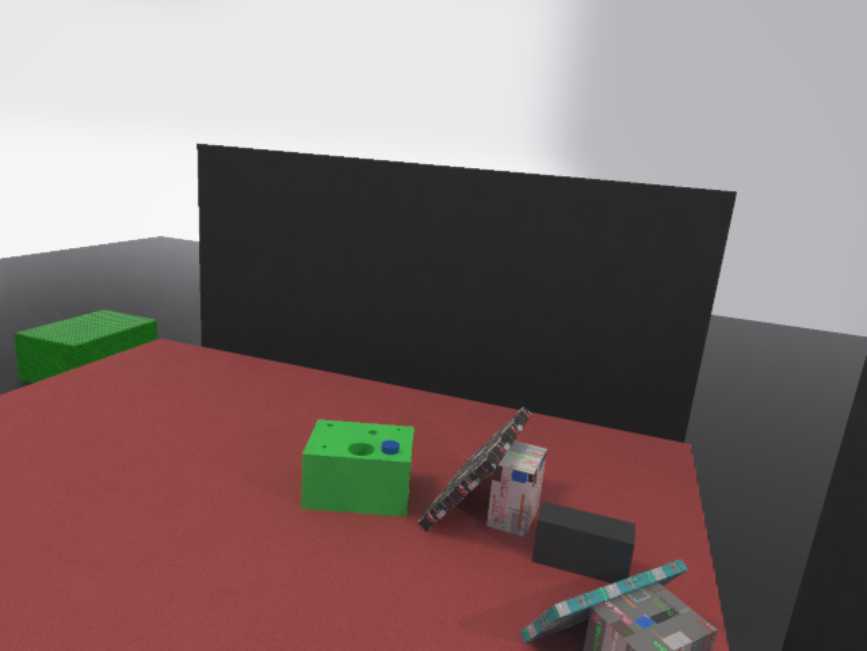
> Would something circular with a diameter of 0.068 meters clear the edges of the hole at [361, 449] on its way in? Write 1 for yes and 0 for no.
0
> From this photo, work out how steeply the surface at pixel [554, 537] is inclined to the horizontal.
90°
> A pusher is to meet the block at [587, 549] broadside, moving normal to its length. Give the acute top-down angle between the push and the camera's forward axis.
19°
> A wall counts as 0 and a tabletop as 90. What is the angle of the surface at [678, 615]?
90°
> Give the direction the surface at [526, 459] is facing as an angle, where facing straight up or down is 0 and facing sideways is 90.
0°
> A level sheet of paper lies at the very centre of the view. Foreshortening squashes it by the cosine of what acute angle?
74°
